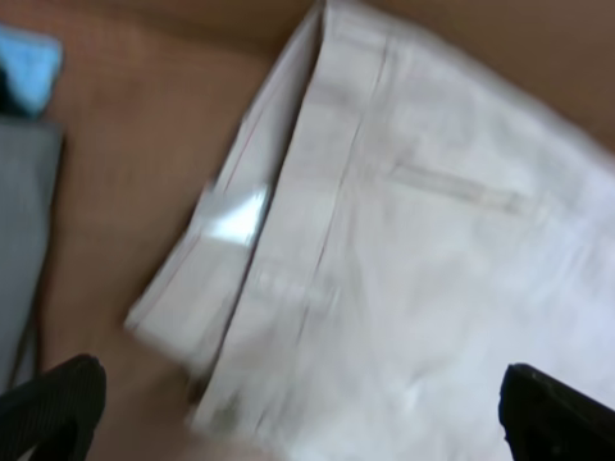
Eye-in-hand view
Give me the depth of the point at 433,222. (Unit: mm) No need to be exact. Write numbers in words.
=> Three hundred forty-eight millimetres.
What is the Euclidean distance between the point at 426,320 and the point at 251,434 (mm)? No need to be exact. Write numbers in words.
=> One hundred fifty-six millimetres.
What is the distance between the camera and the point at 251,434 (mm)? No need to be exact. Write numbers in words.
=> Two hundred eighty-five millimetres.
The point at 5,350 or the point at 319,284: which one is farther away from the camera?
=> The point at 319,284.
